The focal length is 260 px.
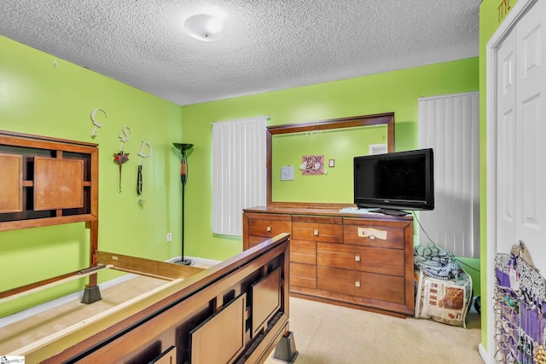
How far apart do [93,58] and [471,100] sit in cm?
373

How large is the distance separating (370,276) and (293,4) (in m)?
2.36

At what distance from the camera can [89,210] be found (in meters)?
2.45

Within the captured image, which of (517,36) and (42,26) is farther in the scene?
(42,26)

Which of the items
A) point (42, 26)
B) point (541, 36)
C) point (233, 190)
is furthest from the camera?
point (233, 190)

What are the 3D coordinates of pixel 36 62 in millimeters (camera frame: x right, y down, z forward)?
(-2204, -1112, 2389)

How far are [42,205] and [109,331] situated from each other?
209cm

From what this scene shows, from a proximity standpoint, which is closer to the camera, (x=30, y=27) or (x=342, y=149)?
(x=30, y=27)

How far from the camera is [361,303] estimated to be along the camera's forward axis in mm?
2447

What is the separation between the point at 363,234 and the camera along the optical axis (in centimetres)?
245

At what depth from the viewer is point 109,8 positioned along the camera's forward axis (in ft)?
5.98

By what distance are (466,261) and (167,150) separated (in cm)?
396

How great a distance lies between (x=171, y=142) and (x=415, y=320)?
3.73 meters

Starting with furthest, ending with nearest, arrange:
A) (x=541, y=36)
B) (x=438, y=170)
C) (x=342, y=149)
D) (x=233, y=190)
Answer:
1. (x=233, y=190)
2. (x=342, y=149)
3. (x=438, y=170)
4. (x=541, y=36)

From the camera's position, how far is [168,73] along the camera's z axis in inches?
114

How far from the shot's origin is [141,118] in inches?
134

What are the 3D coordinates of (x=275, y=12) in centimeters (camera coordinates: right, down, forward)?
(2, -125, 189)

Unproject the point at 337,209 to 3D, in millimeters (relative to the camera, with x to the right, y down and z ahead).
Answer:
(759, 321, 3021)

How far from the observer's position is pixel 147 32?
211 cm

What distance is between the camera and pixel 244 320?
1310 millimetres

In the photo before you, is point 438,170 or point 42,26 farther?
point 438,170

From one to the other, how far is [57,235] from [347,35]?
10.9 feet

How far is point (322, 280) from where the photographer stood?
103 inches
